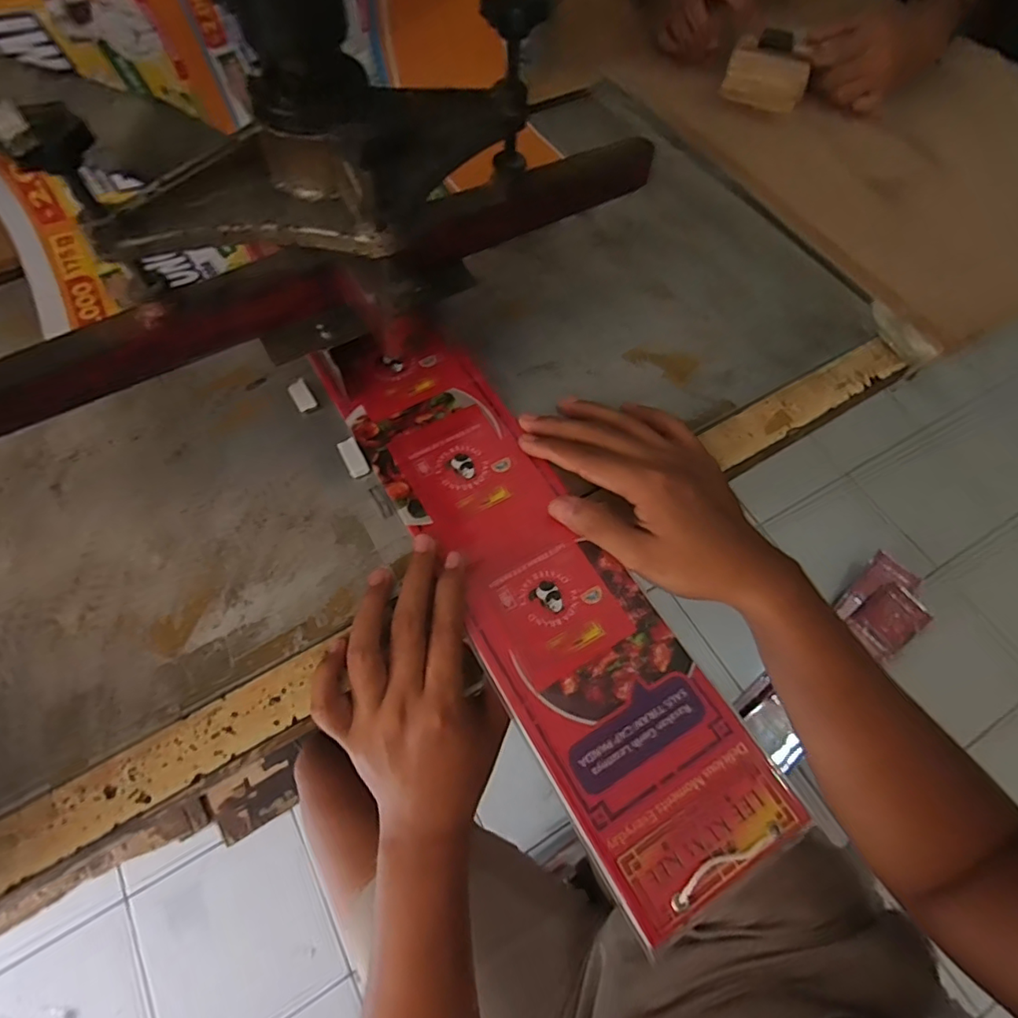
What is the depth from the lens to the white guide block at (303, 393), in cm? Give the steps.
Edge pixels: (294, 382), (312, 411)
True size parallel to the image plane ~ 2.5 cm
Size in the image = sqrt((312 - 294)**2 + (411 - 382)**2) = 34 px
Focal length ~ 560 px
Distance = focal length * true size / size in the image = 560 * 2.5 / 34 = 41.2 cm
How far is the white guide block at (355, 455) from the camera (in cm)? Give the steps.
Edge pixels: (344, 440), (363, 478)
True size parallel to the image plane ~ 2.9 cm
Size in the image = sqrt((363 - 344)**2 + (478 - 440)**2) = 42 px
Distance = focal length * true size / size in the image = 560 * 2.9 / 42 = 38.7 cm
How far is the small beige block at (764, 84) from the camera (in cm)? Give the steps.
Edge pixels: (726, 69), (805, 91)
True size parallel to the image plane ~ 8.5 cm
Size in the image = sqrt((805 - 726)**2 + (91 - 69)**2) = 82 px
Distance = focal length * true size / size in the image = 560 * 8.5 / 82 = 58.0 cm
